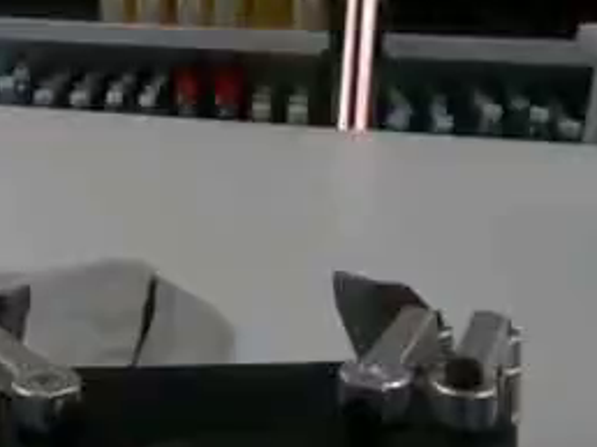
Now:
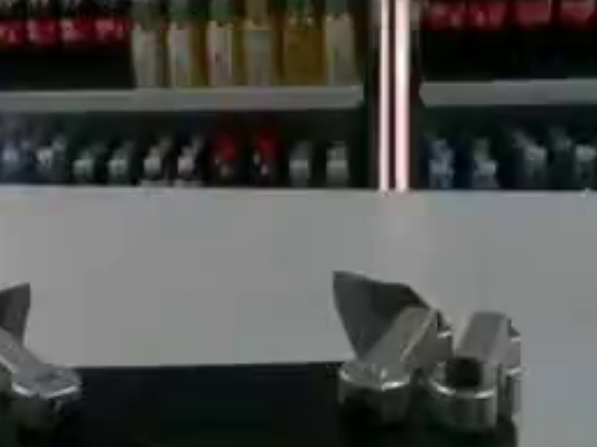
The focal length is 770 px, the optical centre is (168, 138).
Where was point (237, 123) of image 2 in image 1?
[201, 63]
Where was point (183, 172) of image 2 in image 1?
[146, 107]
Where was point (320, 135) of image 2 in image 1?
[283, 80]
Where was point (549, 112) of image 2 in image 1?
[508, 70]
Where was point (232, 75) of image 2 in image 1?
[199, 13]
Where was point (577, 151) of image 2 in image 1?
[531, 111]
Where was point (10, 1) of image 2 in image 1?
out of view
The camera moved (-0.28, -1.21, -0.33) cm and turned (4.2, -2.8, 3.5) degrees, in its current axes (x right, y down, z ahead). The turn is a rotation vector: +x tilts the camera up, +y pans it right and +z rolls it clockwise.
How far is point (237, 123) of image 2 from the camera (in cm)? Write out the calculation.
In image 1: (201, 63)
Lens distortion: small
Without the rotation = (201, 63) rotated by (-4.2, 2.8, -3.5) degrees = (236, 116)
Parallax in y = 116 - 123 = -7 px, too small to triangulate
Depth by eye ~ 161.8 cm
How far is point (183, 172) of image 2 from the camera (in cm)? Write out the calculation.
In image 1: (146, 107)
Lens distortion: small
Without the rotation = (146, 107) rotated by (-4.2, 2.8, -3.5) degrees = (184, 164)
Parallax in y = 164 - 172 = -8 px, too small to triangulate
Depth by eye ~ 148.9 cm
